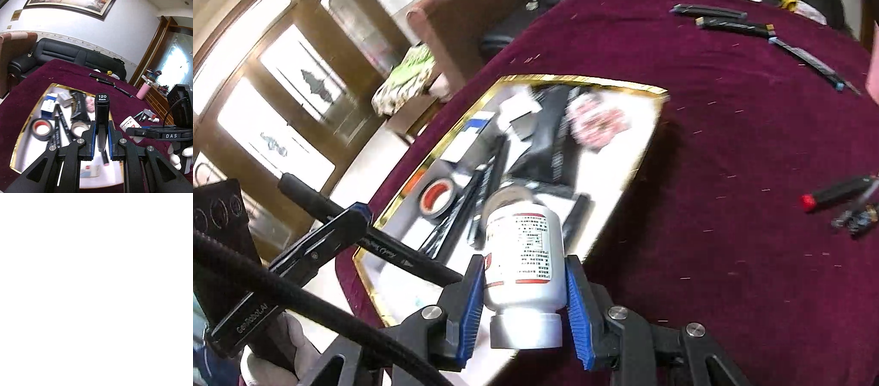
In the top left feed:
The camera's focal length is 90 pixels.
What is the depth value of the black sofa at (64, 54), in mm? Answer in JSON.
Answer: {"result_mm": 1367}
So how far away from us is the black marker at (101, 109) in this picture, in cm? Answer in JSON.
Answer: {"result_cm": 9.0}
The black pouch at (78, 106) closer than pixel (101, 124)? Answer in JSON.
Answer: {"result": false}
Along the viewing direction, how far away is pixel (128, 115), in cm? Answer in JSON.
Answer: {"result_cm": 42.2}
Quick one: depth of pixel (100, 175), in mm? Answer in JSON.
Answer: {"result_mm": 152}
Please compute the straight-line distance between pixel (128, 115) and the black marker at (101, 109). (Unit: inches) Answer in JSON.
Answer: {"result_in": 14.7}
